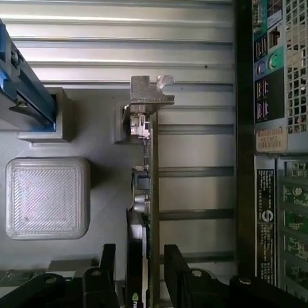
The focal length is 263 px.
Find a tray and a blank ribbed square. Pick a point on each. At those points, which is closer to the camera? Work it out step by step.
Tray: at (101, 189), depth ≈ 22.8 cm
Blank ribbed square: at (46, 198), depth ≈ 8.8 cm
Depths: 8.8 < 22.8
Answer: blank ribbed square
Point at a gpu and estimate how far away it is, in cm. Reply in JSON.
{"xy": [153, 189], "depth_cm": 15.3}
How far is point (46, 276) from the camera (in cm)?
9.1
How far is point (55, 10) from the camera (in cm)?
24.0
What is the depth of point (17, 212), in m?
0.09
